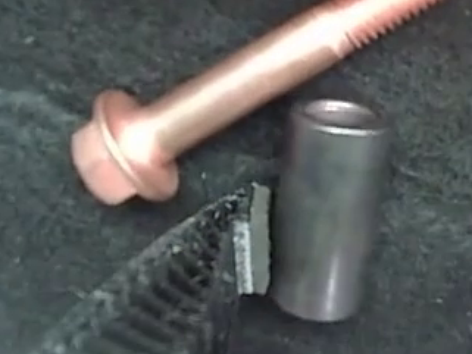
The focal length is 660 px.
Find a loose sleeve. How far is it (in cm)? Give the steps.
Pixel: (330, 210)
Edge pixels: (308, 318), (344, 101)
Size in pixels = √((344 - 308)² + (318 - 101)²) = 220 px
Actual size ≈ 4.3 cm
Distance = focal length × actual size / size in pixels = 660 × 4.3 / 220 = 12.9 cm
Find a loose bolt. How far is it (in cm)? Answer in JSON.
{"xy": [274, 71], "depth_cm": 12.4}
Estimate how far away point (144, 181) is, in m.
0.127
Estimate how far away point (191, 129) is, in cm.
12.7
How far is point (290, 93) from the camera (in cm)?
13.5
